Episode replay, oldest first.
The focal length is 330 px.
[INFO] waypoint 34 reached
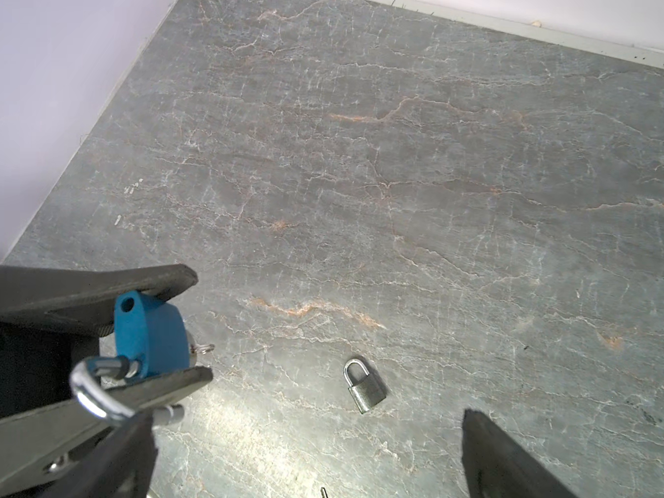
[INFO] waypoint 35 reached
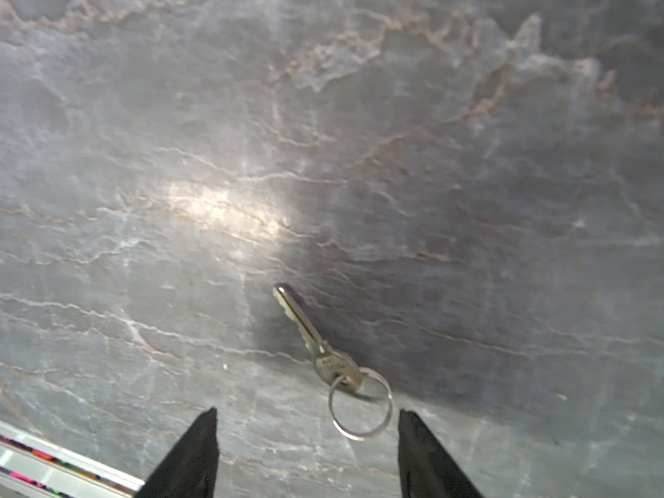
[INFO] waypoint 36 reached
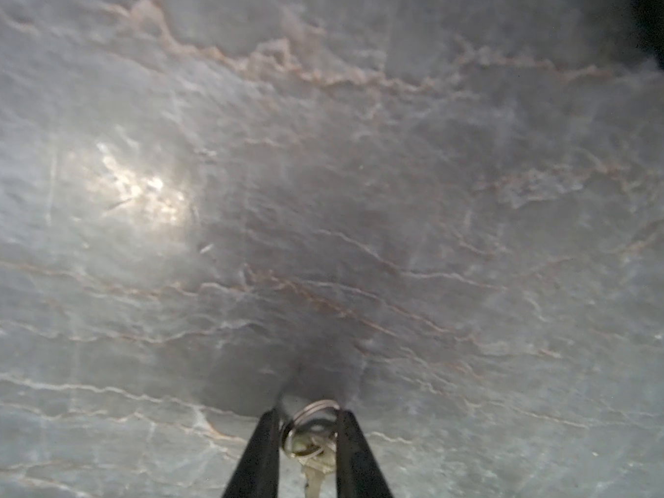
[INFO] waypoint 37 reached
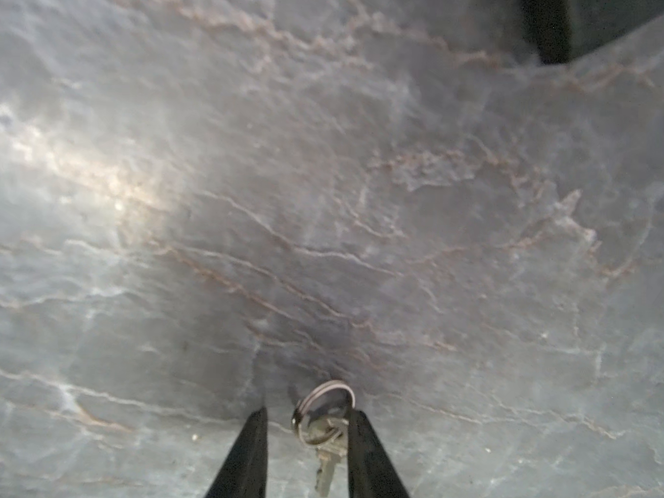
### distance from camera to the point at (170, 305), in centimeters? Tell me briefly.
7.8 cm or so.

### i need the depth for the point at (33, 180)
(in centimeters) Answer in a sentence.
It's about 6.0 cm away.

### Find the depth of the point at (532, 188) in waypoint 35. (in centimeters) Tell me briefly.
Close to 8.0 cm.

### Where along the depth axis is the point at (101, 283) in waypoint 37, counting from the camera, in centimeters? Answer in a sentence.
The point at (101, 283) in waypoint 37 sits about 7.2 cm away.

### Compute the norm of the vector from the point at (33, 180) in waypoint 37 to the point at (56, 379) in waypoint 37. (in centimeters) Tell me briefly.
Best guess: 4.9 cm.

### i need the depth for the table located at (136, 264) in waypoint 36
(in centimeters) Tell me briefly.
Close to 7.4 cm.

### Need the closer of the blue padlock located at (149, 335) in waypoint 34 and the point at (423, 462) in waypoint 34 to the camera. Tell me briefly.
The blue padlock located at (149, 335) in waypoint 34, it seems.

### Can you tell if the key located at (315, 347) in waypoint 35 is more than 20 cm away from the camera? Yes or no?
No.

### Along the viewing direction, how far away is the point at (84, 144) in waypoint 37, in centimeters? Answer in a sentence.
The point at (84, 144) in waypoint 37 sits about 6.0 cm away.

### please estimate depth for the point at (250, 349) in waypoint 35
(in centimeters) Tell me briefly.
Estimated at 11.1 cm.

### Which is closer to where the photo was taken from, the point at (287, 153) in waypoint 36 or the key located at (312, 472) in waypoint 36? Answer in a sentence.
The point at (287, 153) in waypoint 36 is closer.

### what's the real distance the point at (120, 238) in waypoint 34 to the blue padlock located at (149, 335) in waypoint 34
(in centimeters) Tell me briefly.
approx 44.1 cm

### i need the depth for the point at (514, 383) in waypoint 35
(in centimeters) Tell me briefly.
Looks like 10.2 cm.

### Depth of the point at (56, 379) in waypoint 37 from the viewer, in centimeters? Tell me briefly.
Roughly 8.0 cm from the viewpoint.

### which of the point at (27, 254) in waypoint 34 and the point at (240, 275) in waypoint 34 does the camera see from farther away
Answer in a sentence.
The point at (27, 254) in waypoint 34 is further away.

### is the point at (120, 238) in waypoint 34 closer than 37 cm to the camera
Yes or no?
No.

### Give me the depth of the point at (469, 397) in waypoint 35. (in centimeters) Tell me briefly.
Around 10.6 cm.

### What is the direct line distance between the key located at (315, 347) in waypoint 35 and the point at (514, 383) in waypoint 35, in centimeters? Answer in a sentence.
That's roughly 5.9 cm.

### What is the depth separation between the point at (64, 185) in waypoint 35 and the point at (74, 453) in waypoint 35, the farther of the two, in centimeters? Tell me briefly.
6.1 cm behind.

